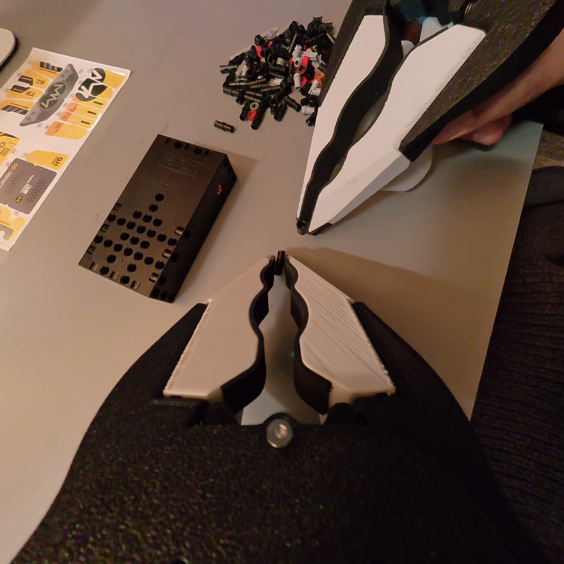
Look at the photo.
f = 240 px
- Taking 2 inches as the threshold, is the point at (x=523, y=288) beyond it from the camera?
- yes
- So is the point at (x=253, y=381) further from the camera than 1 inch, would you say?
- yes
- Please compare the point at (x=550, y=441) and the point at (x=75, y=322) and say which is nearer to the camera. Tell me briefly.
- The point at (x=550, y=441) is in front.
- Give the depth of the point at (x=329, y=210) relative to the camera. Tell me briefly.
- Around 5.4 inches.
